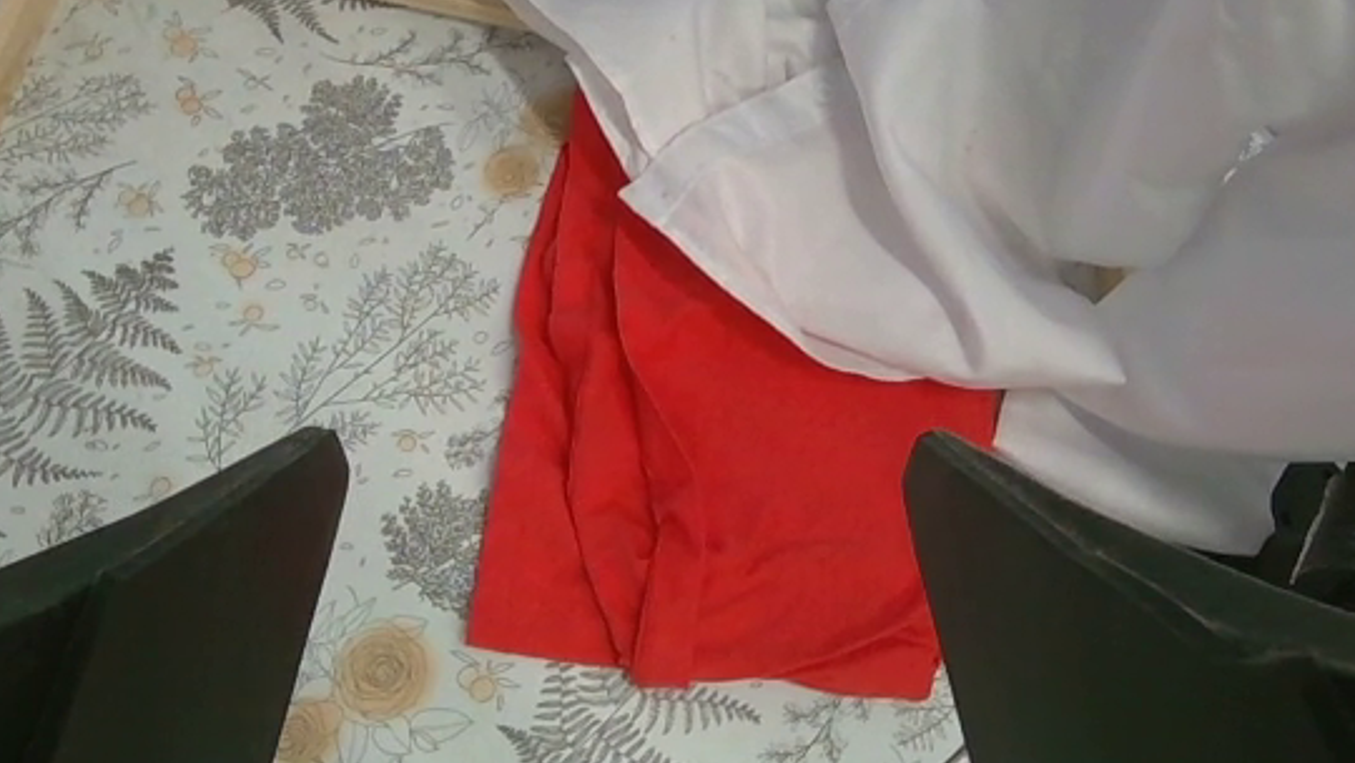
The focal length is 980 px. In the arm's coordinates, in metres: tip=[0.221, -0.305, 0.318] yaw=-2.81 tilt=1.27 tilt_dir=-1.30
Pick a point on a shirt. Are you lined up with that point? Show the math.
Shirt: at (1042, 91)
Spot straight below the gripper: (495, 632)
Gap right in the image ≈ 0.248 m
Gap up in the image ≈ 0.253 m
Image right, in the arm's axes = (cos(yaw), sin(yaw)) = (cos(-2.81), sin(-2.81)) = (-0.946, -0.326)
Image up, in the arm's axes = (-sin(yaw), cos(yaw)) = (0.326, -0.946)
Move = gap right × image right + gap up × image up = 0.248 × (-0.946, -0.326) + 0.253 × (0.326, -0.946) = (-0.152, -0.320) m
Target = tip + move = (0.221, -0.305) + (-0.152, -0.320) = (0.069, -0.625) m
Length of the move = √((-0.152)² + (-0.320)²) = 0.354 m
Lined up (within 0.02 m)? 0.354 ≥ 0.02, so no
